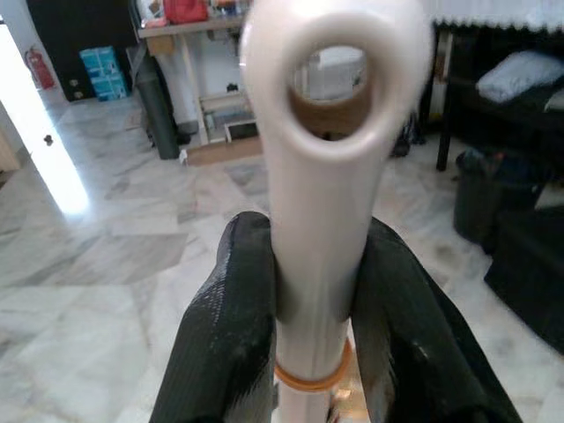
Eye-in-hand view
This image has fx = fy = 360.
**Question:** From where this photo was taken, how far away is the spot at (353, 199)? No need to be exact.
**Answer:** I'd estimate 6 cm.

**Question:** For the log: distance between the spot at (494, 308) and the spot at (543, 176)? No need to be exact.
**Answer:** Estimated: 42 cm.

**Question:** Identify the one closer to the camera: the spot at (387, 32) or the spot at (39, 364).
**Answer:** The spot at (387, 32) is in front.

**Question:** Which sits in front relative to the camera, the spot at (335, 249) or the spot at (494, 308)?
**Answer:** The spot at (335, 249) is closest.

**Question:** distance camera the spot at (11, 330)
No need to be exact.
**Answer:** Maybe 107 cm.

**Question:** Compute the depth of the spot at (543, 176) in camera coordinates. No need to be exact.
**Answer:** Approximately 107 cm.

